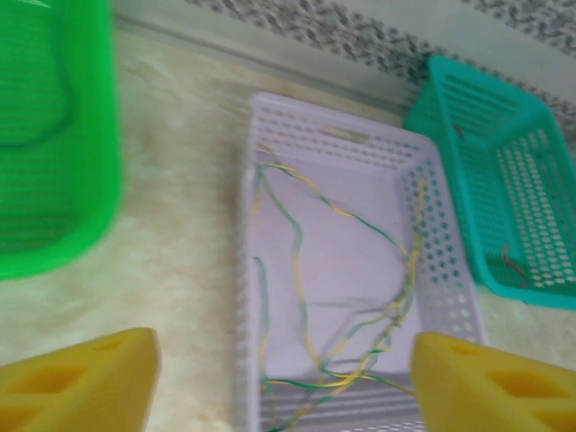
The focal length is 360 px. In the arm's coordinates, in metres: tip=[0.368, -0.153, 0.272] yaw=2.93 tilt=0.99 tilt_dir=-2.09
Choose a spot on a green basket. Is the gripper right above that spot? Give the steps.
Green basket: pixel (58, 139)
Spot straight below the gripper: (157, 381)
Offset right in the picture ~ -0.129 m
Offset up in the picture ~ 0.215 m
Picture right, in the arm's axes = (cos(yaw), sin(yaw)) = (cos(2.93), sin(2.93)) = (-0.978, 0.210)
Picture up, in the arm's axes = (-sin(yaw), cos(yaw)) = (-0.210, -0.978)
Move = offset right * picture right + offset up * picture up = -0.129 * (-0.978, 0.210) + 0.215 * (-0.210, -0.978) = (0.081, -0.237) m
New position = tip + move = (0.368, -0.153) + (0.081, -0.237) = (0.449, -0.390) m
Length of the move = sqrt(0.081**2 + (-0.237)**2) = 0.250 m
Lined up (within 0.02 m)? 0.250 >= 0.02, so no
